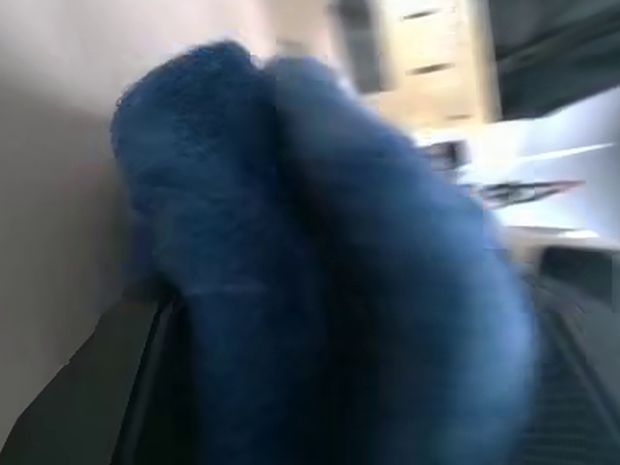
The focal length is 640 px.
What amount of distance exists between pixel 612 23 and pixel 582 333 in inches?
36.57

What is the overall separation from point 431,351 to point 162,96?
0.054 meters

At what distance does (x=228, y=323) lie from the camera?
75 millimetres

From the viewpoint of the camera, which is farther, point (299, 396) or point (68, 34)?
point (68, 34)

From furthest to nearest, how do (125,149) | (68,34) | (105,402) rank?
(68,34)
(125,149)
(105,402)

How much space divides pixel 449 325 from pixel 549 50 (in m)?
0.904

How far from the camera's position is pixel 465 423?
6.7 centimetres

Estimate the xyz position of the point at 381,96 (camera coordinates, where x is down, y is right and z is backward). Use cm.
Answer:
(-8.8, 4.6, -41.7)

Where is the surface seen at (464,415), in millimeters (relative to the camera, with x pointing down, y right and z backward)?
(19, 16, -67)

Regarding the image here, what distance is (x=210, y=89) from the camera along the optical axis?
0.090 meters

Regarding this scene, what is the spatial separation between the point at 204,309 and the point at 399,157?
29 mm

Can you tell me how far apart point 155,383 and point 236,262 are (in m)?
0.017

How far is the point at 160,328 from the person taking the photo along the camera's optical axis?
0.244 ft

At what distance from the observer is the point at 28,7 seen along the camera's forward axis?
0.111m

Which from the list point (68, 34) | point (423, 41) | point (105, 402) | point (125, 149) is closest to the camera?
point (105, 402)

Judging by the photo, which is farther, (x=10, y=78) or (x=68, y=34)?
(x=68, y=34)

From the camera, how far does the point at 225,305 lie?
75mm

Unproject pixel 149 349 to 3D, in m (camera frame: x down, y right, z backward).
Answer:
(0.013, -0.018, -0.071)

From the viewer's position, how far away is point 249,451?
7.5 centimetres

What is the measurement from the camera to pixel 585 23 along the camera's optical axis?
0.868 metres

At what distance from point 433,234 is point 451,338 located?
11 mm

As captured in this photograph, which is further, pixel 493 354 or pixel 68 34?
pixel 68 34

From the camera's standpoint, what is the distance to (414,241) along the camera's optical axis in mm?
68
